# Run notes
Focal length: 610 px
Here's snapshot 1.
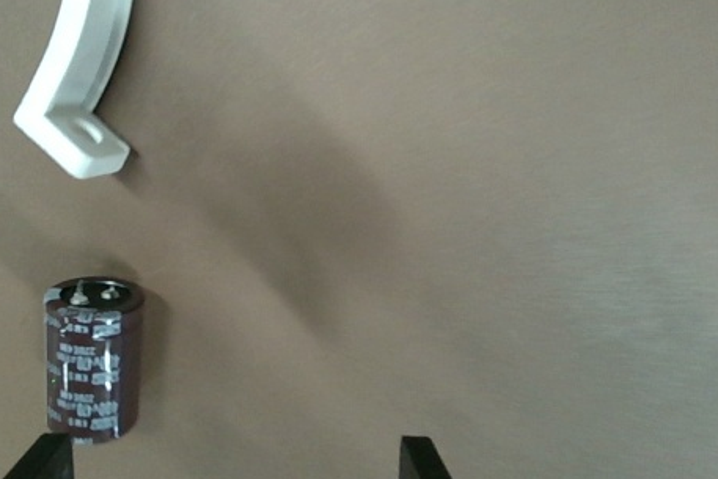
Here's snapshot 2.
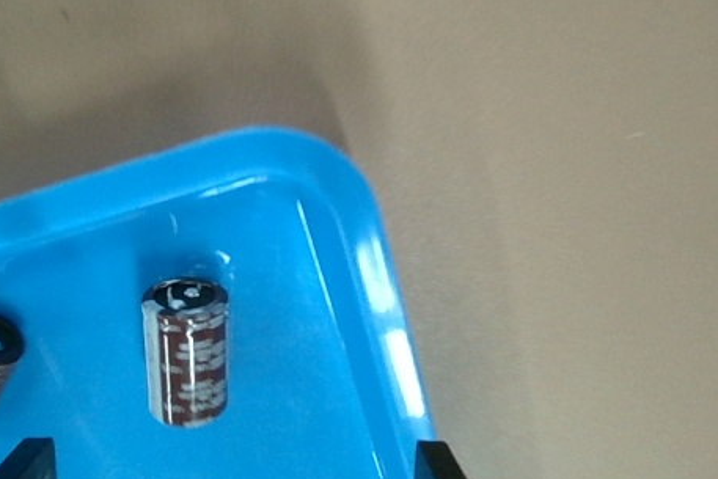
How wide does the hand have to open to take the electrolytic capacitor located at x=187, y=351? approx. 2.8 cm
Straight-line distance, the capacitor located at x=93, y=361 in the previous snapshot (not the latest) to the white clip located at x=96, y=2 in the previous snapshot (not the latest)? approx. 10.3 cm
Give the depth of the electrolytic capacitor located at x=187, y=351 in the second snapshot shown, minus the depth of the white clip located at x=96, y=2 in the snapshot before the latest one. 5.4 cm
